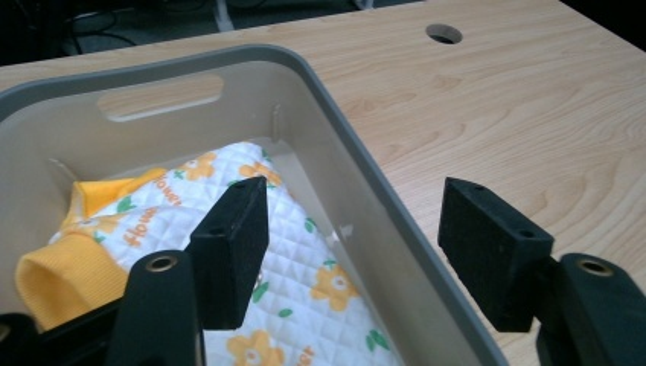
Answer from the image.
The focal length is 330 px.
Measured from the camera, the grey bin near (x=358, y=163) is 189 mm away.
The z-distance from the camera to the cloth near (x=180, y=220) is 192 mm.
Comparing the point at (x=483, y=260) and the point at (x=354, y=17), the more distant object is the point at (x=354, y=17).
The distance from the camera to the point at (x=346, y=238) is 234 mm.
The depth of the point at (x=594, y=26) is 481 mm.
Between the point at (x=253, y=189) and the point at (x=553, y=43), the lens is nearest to the point at (x=253, y=189).
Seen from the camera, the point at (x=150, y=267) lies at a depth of 64 mm.
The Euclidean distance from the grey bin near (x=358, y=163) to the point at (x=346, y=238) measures 67 mm.
